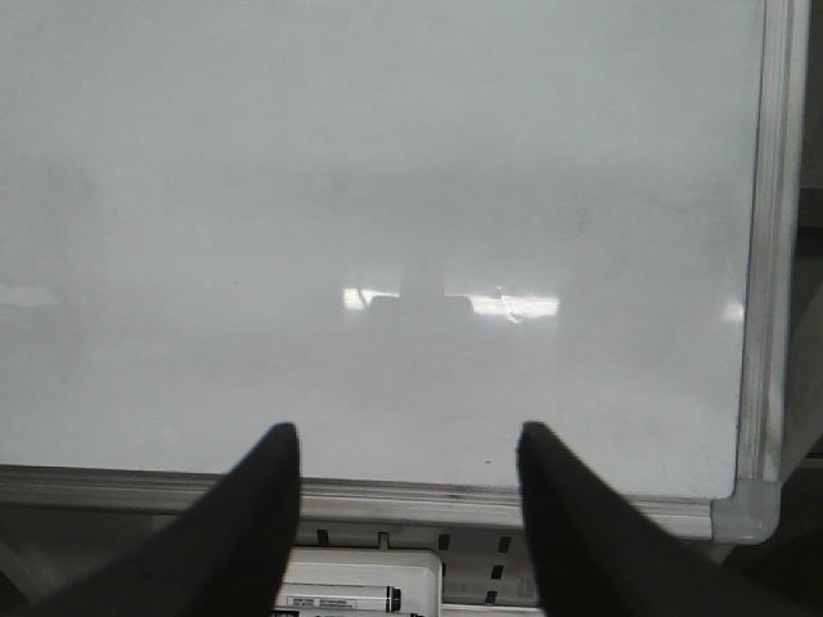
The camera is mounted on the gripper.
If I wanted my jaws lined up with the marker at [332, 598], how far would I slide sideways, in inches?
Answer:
Left by 2.1 inches.
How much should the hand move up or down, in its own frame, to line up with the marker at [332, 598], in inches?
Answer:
Down by 10.2 inches.
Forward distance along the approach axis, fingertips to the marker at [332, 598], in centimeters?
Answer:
~21.8 centimeters.
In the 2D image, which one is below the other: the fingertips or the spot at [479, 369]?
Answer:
The fingertips.
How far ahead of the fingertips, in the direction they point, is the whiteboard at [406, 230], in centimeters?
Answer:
~18.7 centimeters.
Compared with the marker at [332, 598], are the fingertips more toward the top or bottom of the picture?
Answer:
Top.
